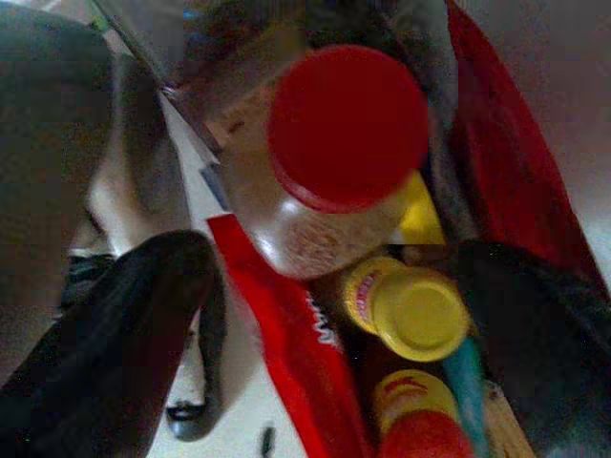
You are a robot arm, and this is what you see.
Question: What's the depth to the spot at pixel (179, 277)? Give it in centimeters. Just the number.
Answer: 7.8

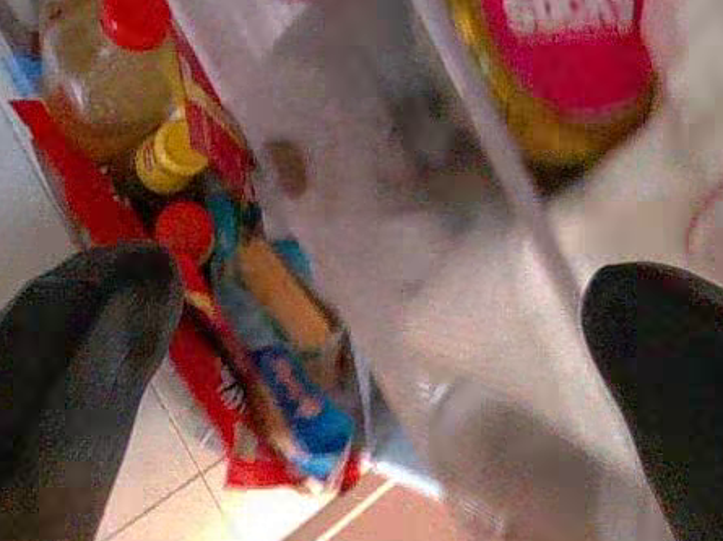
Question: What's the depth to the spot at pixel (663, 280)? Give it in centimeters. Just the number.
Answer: 9.1

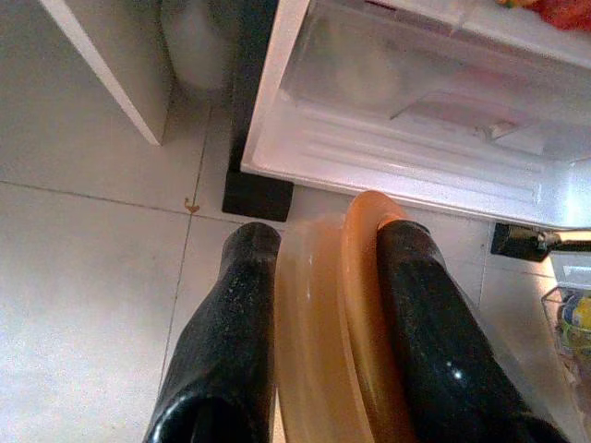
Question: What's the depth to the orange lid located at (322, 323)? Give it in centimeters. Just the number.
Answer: 7.3

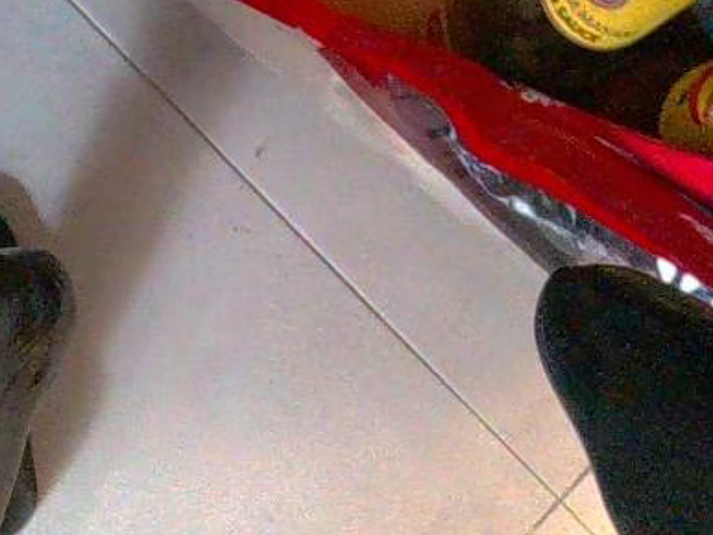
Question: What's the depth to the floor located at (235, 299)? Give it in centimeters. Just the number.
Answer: 56.0

